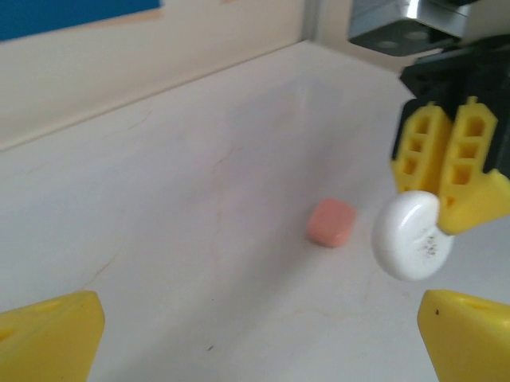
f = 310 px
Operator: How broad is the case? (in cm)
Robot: About 3.6 cm.
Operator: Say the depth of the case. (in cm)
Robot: About 15.5 cm.
